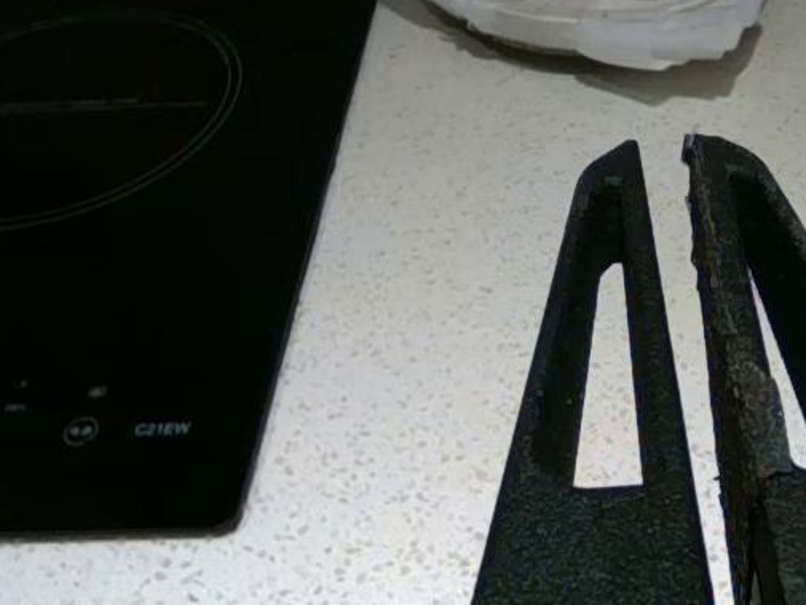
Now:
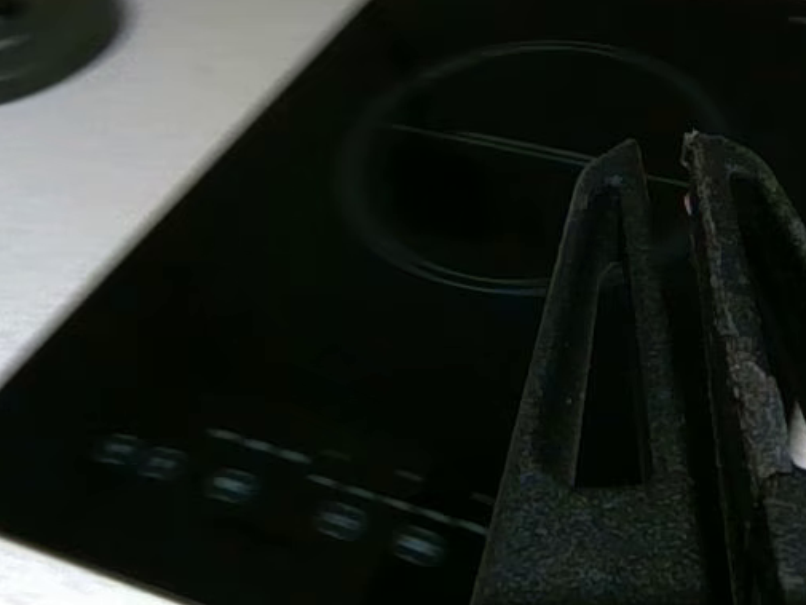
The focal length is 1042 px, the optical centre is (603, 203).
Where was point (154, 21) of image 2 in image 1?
out of view
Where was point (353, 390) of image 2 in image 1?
out of view
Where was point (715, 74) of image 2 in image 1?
[226, 12]
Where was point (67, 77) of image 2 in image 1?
out of view
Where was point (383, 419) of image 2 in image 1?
out of view
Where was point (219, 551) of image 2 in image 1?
out of view
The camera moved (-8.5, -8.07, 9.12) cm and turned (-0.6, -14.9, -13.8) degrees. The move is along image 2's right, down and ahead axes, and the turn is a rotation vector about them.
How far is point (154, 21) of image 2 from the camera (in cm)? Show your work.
Match in image 1: out of view, so can't triangulate
Estimated depth ≈ 61.2 cm
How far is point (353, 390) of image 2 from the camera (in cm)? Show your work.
Match in image 1: out of view, so can't triangulate
Estimated depth ≈ 40.3 cm
